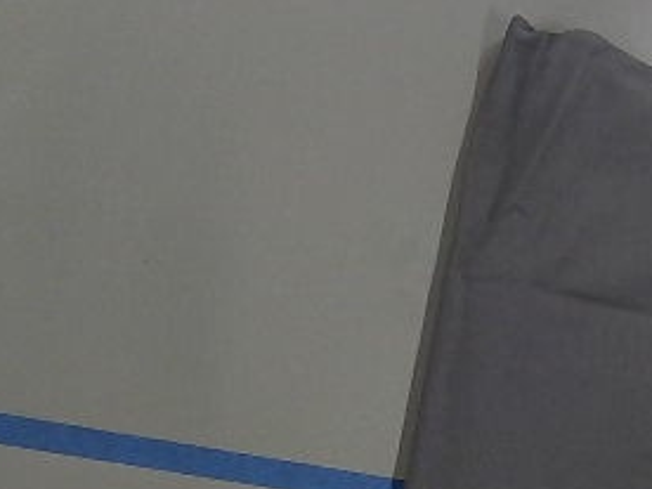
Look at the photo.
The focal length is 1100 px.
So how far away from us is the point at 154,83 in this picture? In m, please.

roughly 0.420 metres

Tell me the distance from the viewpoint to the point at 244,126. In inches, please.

roughly 16.4 inches

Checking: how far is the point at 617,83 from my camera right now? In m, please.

roughly 0.432 metres

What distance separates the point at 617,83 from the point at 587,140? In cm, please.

roughly 2.9 centimetres

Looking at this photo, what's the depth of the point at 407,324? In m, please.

roughly 0.393 metres

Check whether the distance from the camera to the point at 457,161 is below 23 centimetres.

no

